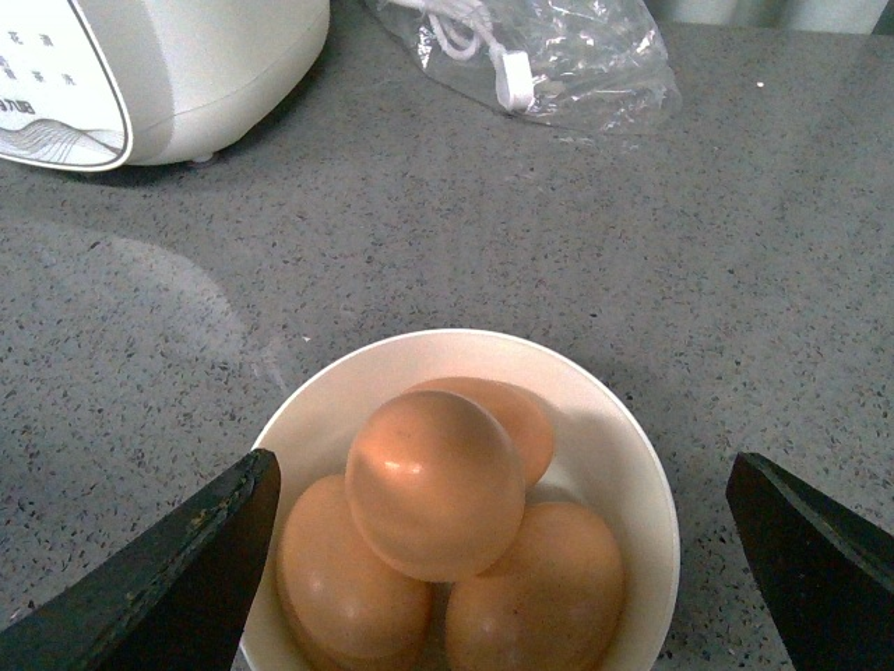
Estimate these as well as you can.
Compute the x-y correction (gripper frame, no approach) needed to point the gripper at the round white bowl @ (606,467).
right by 1.6 in and down by 1.8 in
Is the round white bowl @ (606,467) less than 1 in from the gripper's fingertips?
nope
